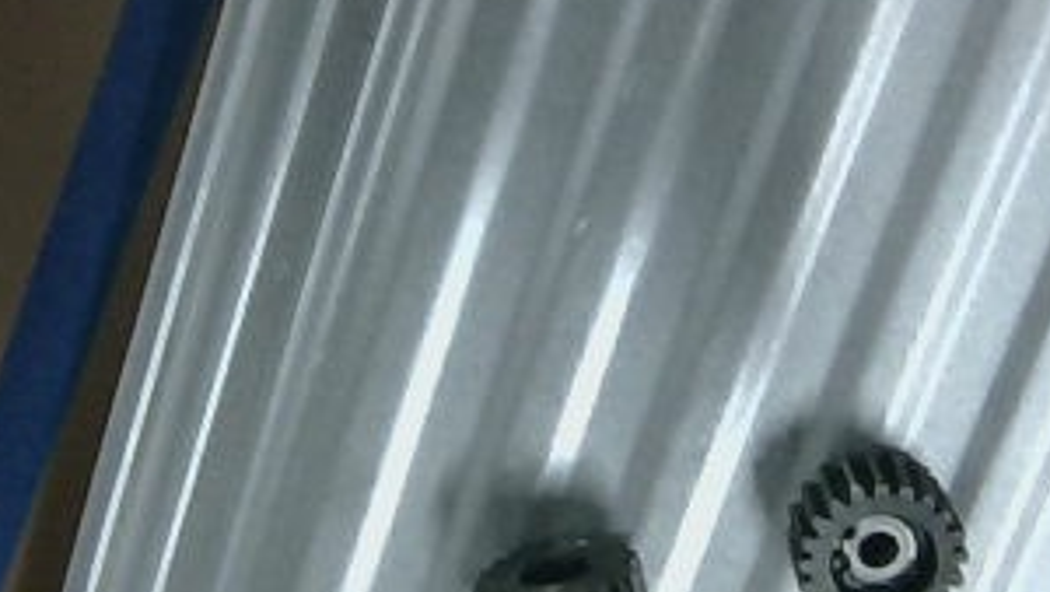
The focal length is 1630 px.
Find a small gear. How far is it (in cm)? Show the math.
Position in the image: (876, 530)
Endpoints: (792, 561), (958, 519)
Span in the image = √((958 - 792)² + (561 - 519)²) = 171 px
Physical span ≈ 2.1 cm
Distance from the camera = focal length · physical span / span in the image = 1630 · 2.1 / 171 = 20.0 cm
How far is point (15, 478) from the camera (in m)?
0.22
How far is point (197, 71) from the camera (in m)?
0.20
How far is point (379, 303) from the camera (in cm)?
20.8
